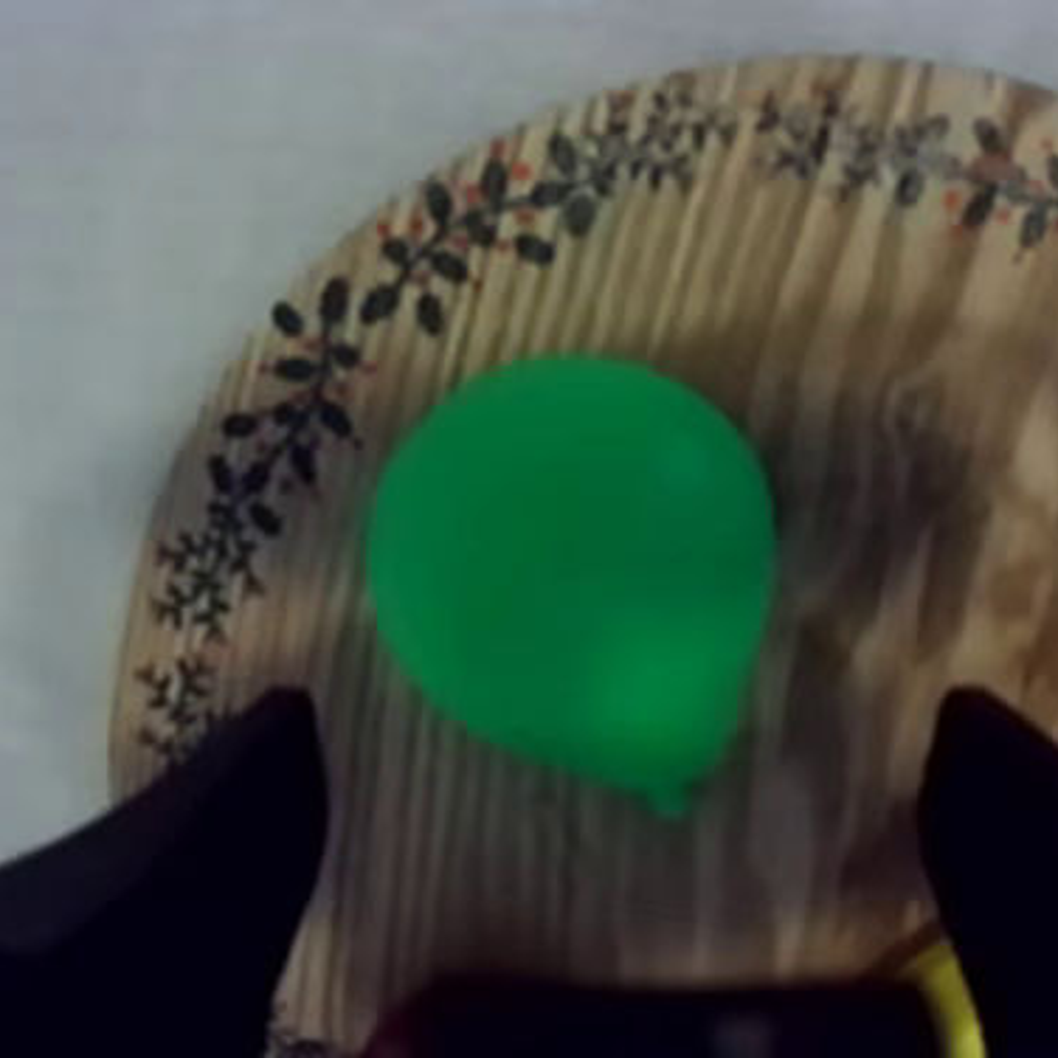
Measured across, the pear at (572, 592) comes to 6.7 cm.
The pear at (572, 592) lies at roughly 16.5 cm from the camera.
